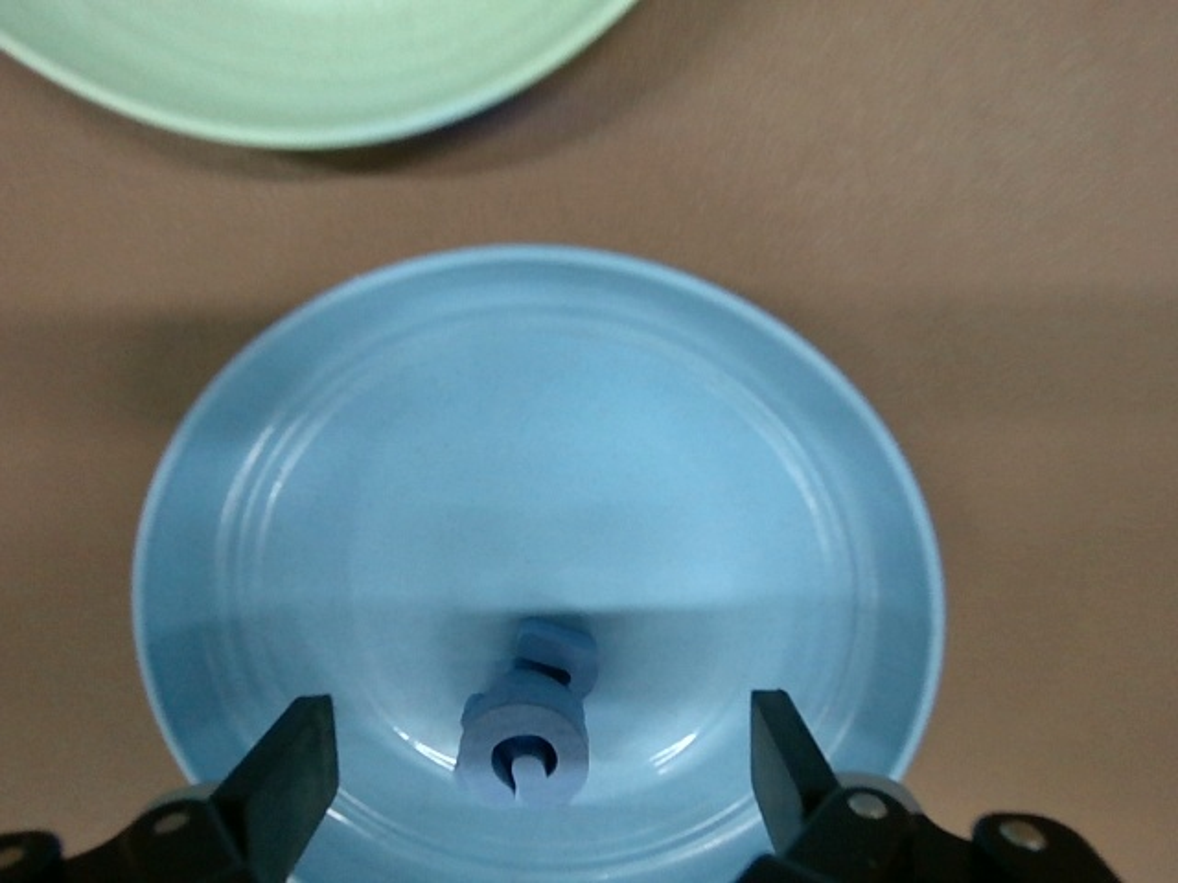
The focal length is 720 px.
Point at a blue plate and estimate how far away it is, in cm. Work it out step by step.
Location: (481, 440)
Edge pixels: (135, 564), (937, 564)
Span in pixels = 937 − 135 = 802 px
Real span ≈ 19.0 cm
Distance = focal length × real span / span in pixels = 720 × 19.0 / 802 = 17.1 cm
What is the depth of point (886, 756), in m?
0.181
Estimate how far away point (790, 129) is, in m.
0.165
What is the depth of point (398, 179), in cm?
16.9
